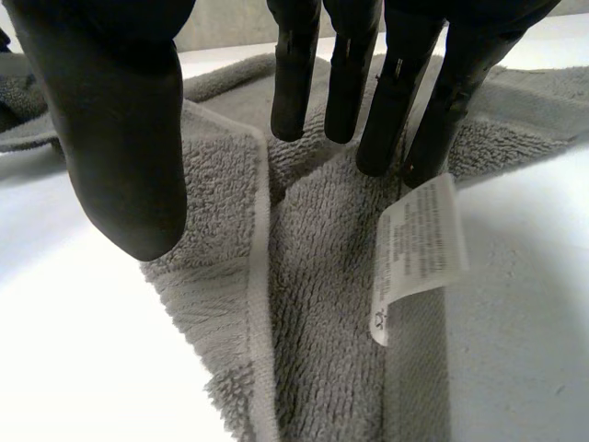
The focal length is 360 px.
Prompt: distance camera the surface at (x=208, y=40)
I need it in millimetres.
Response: approximately 861 mm

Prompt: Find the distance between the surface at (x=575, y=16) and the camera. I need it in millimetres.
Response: approximately 497 mm

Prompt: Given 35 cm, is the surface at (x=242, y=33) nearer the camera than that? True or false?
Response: false

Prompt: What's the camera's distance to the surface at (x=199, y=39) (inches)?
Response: approximately 34.4 in

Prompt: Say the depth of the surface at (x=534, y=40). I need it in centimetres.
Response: approximately 44.1 cm

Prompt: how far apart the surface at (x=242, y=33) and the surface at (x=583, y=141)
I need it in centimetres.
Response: approximately 75.6 cm

